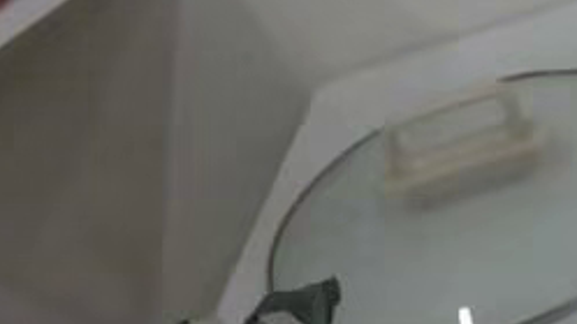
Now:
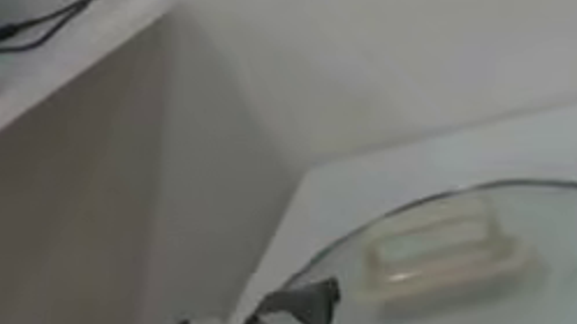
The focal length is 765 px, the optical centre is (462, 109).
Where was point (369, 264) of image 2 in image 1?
[390, 151]
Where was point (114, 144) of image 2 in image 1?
[126, 71]
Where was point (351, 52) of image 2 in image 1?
out of view
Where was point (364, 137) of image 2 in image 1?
[376, 48]
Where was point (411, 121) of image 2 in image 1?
[421, 28]
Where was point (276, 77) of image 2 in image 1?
out of view
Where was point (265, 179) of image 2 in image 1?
[279, 97]
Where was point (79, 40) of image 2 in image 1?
out of view
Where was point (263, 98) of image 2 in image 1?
[271, 14]
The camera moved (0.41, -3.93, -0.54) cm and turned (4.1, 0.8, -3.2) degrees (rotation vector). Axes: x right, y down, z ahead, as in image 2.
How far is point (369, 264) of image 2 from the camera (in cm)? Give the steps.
Match in image 1: (390, 151)
Lens distortion: small
Corrected for the turn = (390, 151) rotated by (-4.1, -0.8, 3.2) degrees = (375, 202)
Parallax in y = 202 - 264 = -62 px
Pixels from centre = 202 - 109 = 93 px
Depth = (focal length * move down - pixels from centre * move ahead) / parallax = (765 * (-3.93) - 93 * (-0.54)) / (-62) = (-3006.45 - (-50.22)) / (-62) = -2956.23 / (-62) = 47.7 cm
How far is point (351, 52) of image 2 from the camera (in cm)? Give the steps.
Match in image 1: out of view, so can't triangulate
Estimated depth ≈ 72.3 cm
